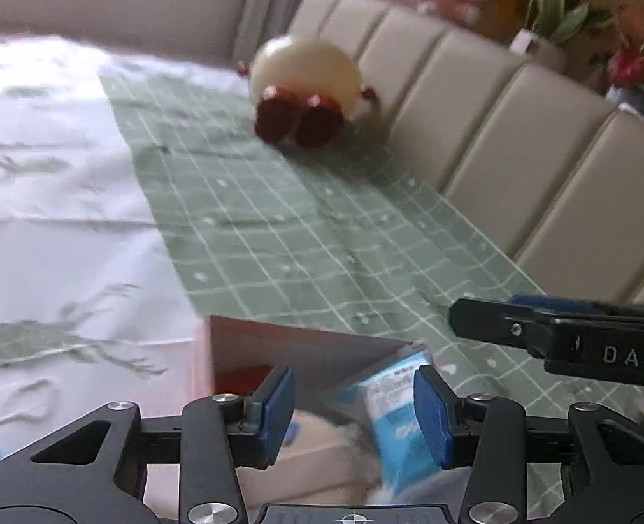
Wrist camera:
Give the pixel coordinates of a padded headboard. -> <510, 127>
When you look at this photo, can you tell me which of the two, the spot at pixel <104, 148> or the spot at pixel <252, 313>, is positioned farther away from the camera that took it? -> The spot at pixel <104, 148> lies farther out.
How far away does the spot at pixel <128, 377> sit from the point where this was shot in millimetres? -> 331mm, roughly.
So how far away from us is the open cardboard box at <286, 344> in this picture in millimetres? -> Close to 361mm.
